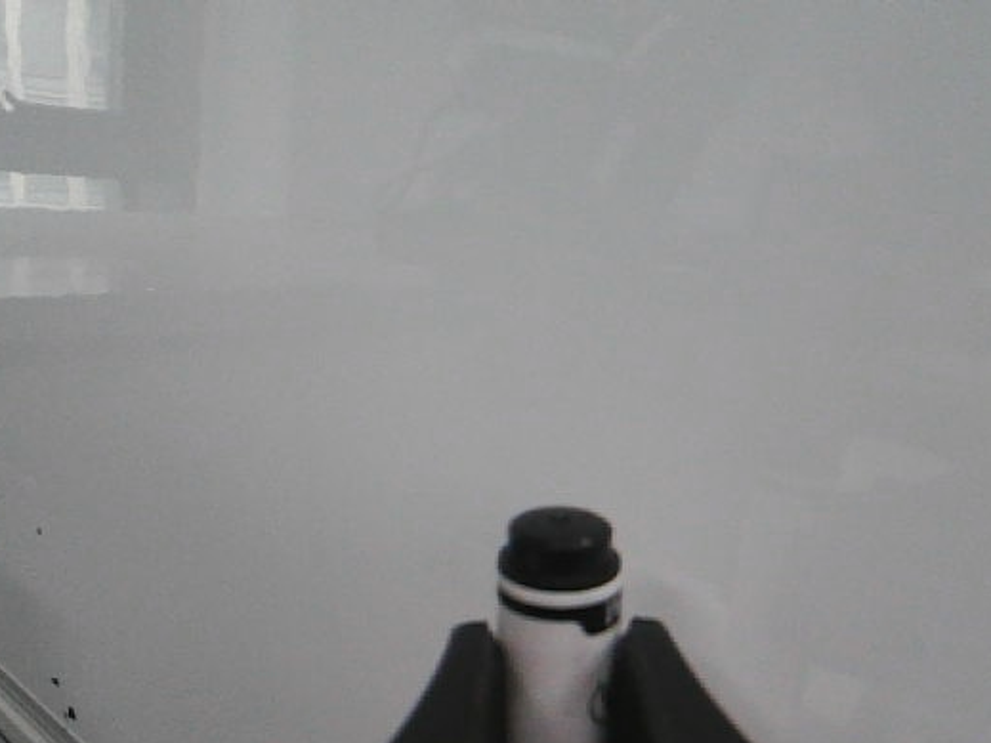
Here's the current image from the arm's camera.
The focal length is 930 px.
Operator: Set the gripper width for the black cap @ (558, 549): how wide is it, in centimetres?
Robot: 1.3 cm
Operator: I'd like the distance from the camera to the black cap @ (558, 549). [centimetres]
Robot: 10.8 cm
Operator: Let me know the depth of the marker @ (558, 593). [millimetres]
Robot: 108 mm
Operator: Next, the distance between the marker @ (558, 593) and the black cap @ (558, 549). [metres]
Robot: 0.005 m
